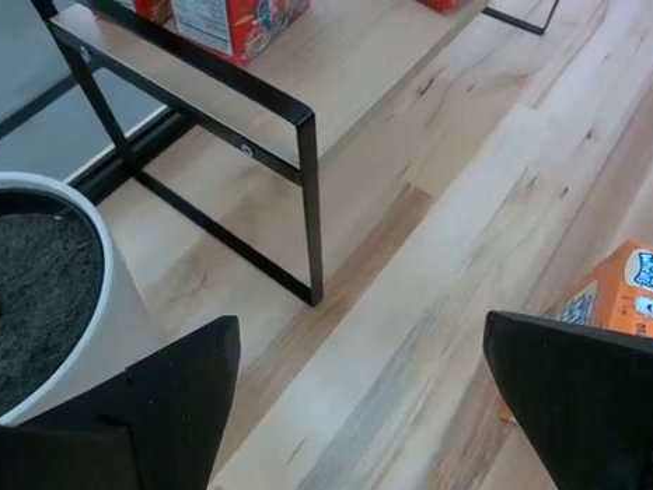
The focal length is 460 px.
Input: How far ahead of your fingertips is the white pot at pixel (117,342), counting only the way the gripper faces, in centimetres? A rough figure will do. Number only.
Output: 8
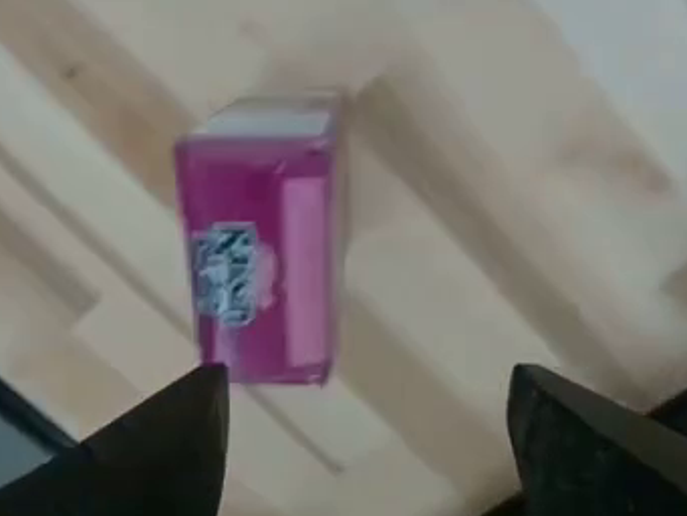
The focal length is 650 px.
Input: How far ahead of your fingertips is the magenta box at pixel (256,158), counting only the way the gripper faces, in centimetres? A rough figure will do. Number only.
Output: 8
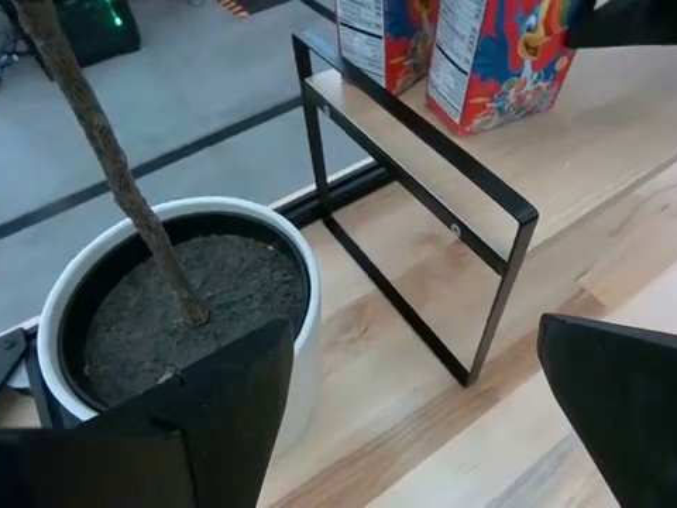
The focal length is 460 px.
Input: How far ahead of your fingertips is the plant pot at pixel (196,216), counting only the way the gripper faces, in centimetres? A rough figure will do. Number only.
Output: 16
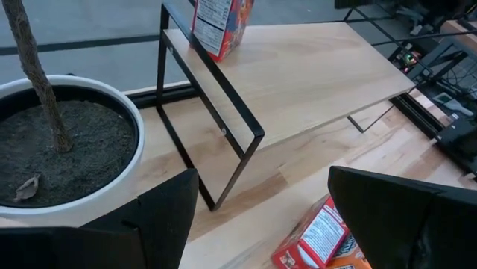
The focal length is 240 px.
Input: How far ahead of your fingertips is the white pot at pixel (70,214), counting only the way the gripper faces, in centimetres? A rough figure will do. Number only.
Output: 4
